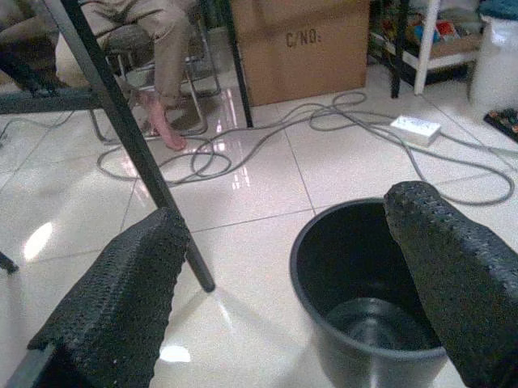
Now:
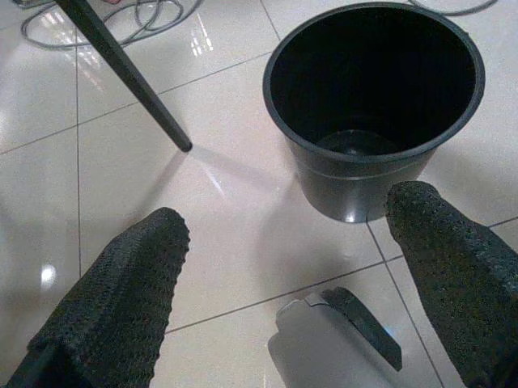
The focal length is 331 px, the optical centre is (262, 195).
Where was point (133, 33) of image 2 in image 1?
[185, 176]
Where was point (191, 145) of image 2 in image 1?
[214, 286]
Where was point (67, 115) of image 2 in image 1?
[110, 237]
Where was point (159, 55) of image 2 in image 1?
[202, 198]
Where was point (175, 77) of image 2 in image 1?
[212, 219]
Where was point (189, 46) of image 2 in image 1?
[230, 195]
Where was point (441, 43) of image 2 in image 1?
hidden
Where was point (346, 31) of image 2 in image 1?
[367, 218]
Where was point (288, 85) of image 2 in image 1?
[313, 255]
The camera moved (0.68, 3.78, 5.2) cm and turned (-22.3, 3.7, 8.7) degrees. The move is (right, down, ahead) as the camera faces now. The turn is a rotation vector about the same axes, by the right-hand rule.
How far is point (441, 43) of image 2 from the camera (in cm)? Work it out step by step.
Same point in image 1: hidden, so can't triangulate
Depth ≈ 40.2 cm
